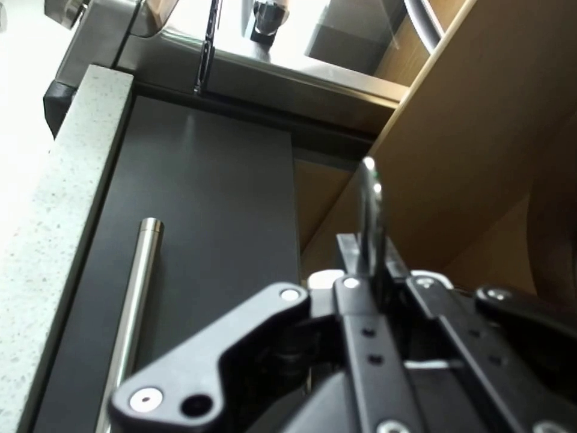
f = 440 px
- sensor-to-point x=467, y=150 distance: 44.0 cm
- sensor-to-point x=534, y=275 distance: 37.2 cm
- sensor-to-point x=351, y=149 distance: 48.2 cm
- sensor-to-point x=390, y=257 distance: 14.7 cm
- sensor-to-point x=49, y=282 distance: 26.0 cm
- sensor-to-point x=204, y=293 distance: 31.4 cm
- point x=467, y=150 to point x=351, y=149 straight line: 11.7 cm
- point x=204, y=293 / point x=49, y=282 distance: 10.0 cm
